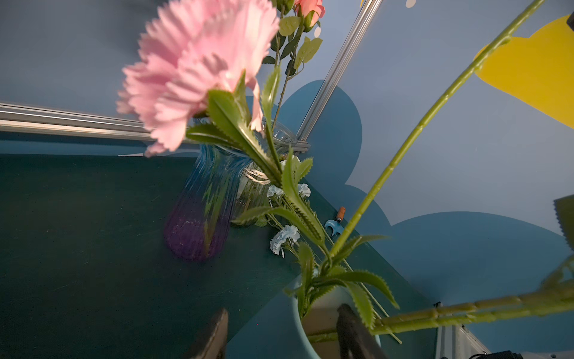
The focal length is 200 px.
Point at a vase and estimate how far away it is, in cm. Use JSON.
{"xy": [196, 231], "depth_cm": 30.4}
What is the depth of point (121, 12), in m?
0.31
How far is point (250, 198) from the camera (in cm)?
40.5
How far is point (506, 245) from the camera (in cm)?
51.8
